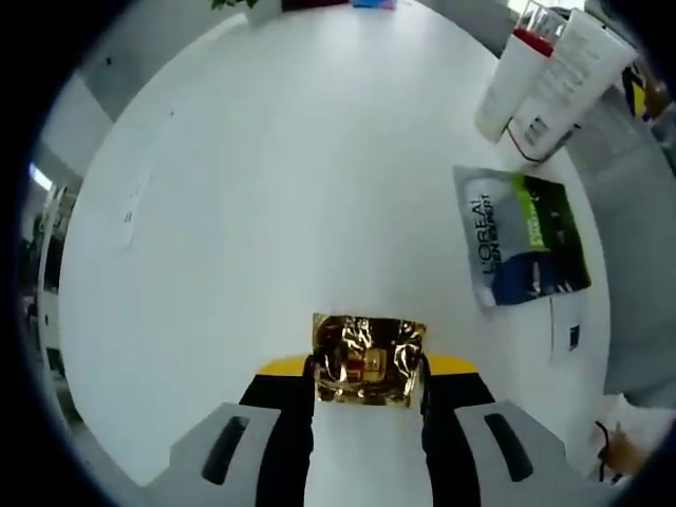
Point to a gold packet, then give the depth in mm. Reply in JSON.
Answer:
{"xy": [369, 360], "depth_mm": 119}

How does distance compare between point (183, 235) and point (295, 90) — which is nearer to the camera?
point (183, 235)

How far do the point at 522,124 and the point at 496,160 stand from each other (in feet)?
0.18

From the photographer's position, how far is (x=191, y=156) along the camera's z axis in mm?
179

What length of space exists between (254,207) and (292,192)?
0.03 meters

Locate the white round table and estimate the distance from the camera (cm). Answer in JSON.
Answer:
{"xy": [263, 158], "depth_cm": 17.2}

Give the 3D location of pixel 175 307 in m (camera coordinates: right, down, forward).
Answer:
(-0.156, 0.040, 0.140)

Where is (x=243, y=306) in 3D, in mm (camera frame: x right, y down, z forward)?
(-82, 32, 142)

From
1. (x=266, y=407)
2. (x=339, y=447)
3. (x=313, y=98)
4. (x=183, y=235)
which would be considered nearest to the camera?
(x=266, y=407)

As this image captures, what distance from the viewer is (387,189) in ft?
0.53

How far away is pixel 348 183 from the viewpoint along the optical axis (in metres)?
0.16

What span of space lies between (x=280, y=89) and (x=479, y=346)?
13.11 inches

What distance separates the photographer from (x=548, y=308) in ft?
0.45

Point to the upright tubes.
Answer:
[542,79]

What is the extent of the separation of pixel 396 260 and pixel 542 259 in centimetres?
13.3

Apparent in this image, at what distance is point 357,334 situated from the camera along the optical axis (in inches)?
4.86

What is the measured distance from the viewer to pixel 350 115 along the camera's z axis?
7.24 inches

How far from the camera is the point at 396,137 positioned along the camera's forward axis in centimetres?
17.6

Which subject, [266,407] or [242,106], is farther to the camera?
[242,106]

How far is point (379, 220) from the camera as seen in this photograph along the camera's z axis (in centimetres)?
15.6
